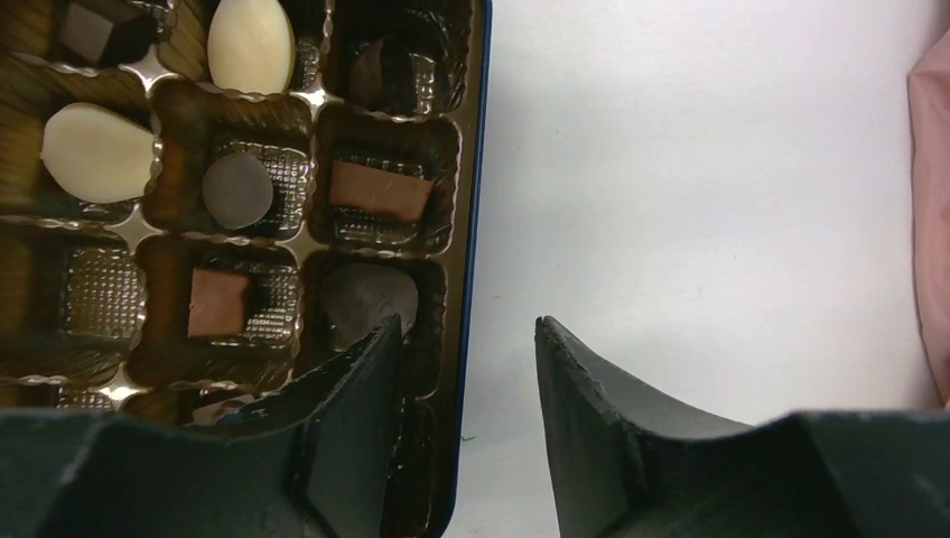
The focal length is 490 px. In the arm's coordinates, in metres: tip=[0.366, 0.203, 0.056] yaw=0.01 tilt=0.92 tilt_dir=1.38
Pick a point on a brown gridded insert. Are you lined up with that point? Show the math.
Brown gridded insert: at (100, 260)
Spot straight below the gripper: (467, 325)
Offset right in the image ≈ -0.117 m
Offset up in the image ≈ 0.020 m
Image right, in the arm's axes = (cos(yaw), sin(yaw)) = (cos(0.01), sin(0.01)) = (1.000, 0.010)
Image up, in the arm's axes = (-sin(yaw), cos(yaw)) = (-0.010, 1.000)
Move = offset right × image right + offset up × image up = -0.117 × (1.000, 0.010) + 0.020 × (-0.010, 1.000) = (-0.117, 0.019) m
Goal = tip + move = (0.366, 0.203) + (-0.117, 0.019) = (0.249, 0.222) m
Length of the move = √((-0.117)² + 0.019²) = 0.119 m
Lined up (within 0.02 m)? 0.119 ≥ 0.02, so no
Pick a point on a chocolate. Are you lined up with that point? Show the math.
Chocolate: at (235, 185)
Spot straight below the gripper: (467, 325)
Offset right in the image ≈ -0.072 m
Offset up in the image ≈ 0.045 m
Image right, in the arm's axes = (cos(yaw), sin(yaw)) = (cos(0.01), sin(0.01)) = (1.000, 0.010)
Image up, in the arm's axes = (-sin(yaw), cos(yaw)) = (-0.010, 1.000)
Move = offset right × image right + offset up × image up = -0.072 × (1.000, 0.010) + 0.045 × (-0.010, 1.000) = (-0.072, 0.044) m
Goal = tip + move = (0.366, 0.203) + (-0.072, 0.044) = (0.294, 0.247) m
Length of the move = √((-0.072)² + 0.044²) = 0.084 m
Lined up (within 0.02 m)? 0.084 ≥ 0.02, so no
